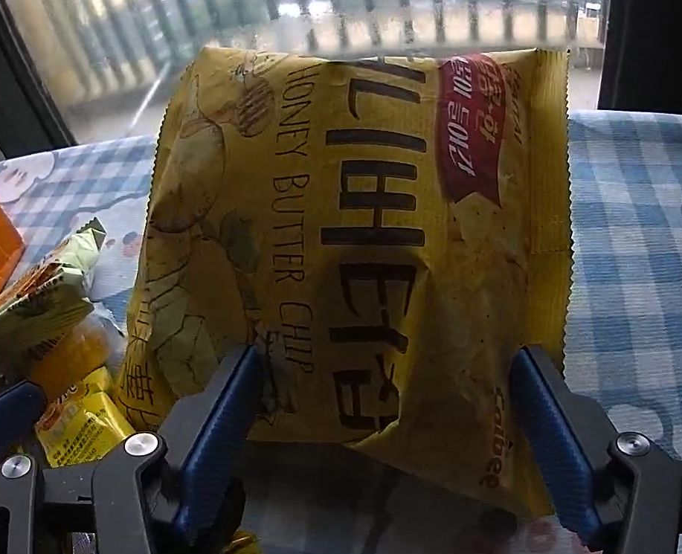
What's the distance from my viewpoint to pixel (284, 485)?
13.3 cm.
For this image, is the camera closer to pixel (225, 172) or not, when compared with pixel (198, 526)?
No.
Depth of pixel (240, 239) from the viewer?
11.5 cm.
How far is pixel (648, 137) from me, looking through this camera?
18.6 cm.
